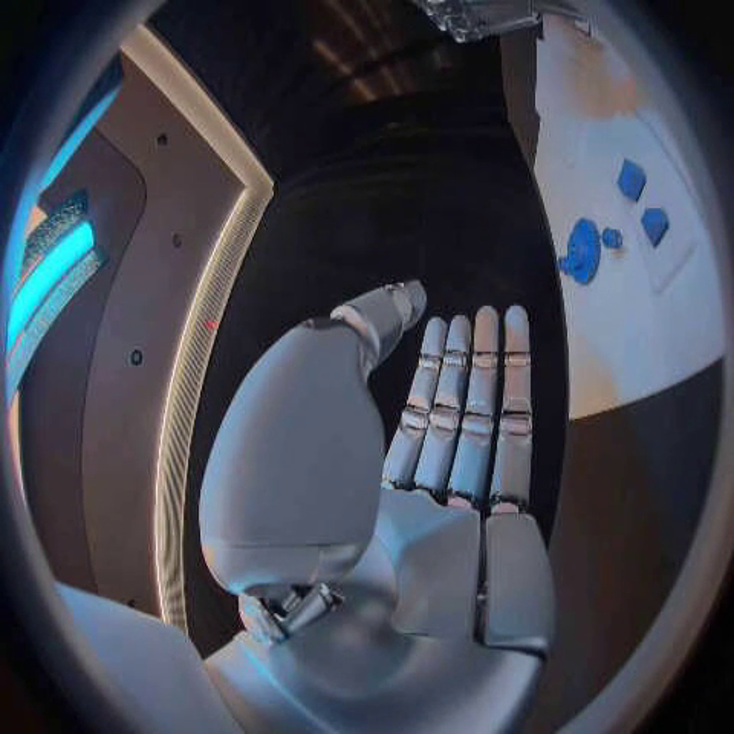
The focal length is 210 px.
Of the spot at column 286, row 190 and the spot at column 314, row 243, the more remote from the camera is the spot at column 286, row 190.
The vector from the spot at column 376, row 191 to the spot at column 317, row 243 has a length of 35.9 centimeters.
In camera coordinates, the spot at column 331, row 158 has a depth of 112.9 centimeters.
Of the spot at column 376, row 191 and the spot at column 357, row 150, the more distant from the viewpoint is the spot at column 357, row 150.
